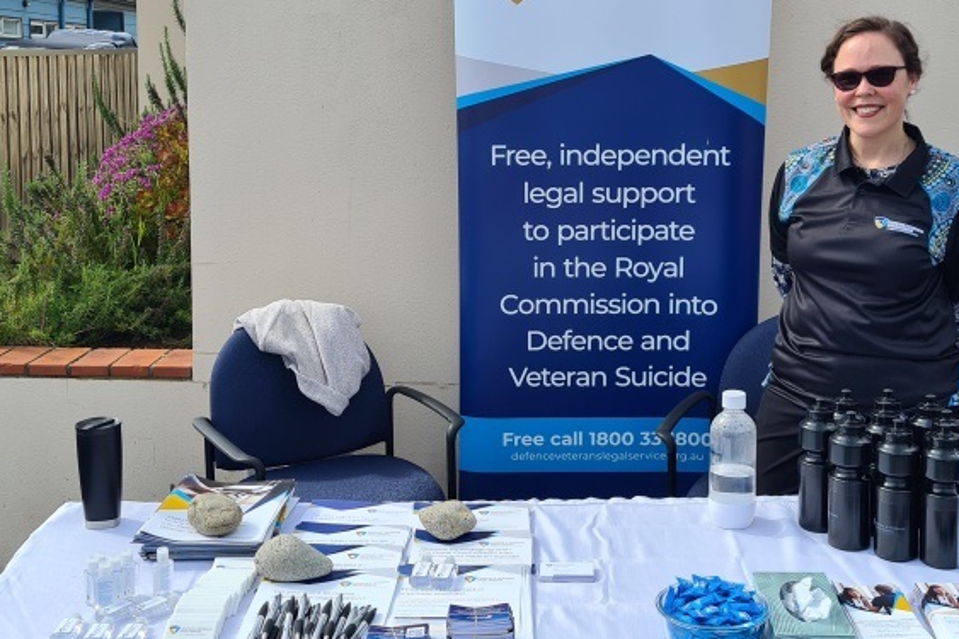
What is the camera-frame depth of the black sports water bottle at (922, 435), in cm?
213.5
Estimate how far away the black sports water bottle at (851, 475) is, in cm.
217.2
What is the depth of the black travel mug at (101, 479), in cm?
235.5
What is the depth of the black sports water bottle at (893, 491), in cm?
210.2
